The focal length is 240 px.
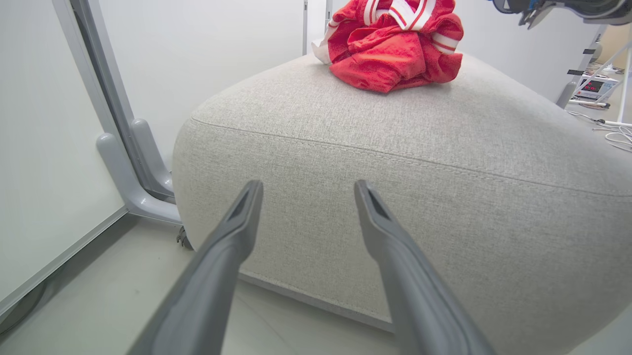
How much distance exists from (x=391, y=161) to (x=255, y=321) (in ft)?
1.21

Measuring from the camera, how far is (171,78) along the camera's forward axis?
571 millimetres

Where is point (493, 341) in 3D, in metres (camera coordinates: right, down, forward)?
(0.195, 0.189, 0.250)

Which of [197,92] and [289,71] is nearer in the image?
[289,71]

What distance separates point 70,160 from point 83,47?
0.20 meters

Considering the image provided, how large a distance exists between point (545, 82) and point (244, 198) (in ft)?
4.89

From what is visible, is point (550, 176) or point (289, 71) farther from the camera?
point (289, 71)

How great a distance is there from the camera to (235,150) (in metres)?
0.27

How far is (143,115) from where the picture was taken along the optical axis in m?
0.52

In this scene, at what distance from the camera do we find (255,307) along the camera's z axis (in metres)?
0.42

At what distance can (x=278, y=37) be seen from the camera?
41.50 inches

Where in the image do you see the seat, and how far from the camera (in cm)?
(394, 147), 22.7 cm

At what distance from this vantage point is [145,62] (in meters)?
0.50

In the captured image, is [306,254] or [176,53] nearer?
[306,254]

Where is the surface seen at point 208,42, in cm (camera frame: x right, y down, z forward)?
(-30.0, -35.5, 66.1)

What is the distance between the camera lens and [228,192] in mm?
277

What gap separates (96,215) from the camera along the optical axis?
17.97 inches

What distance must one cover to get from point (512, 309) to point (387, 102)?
0.800ft
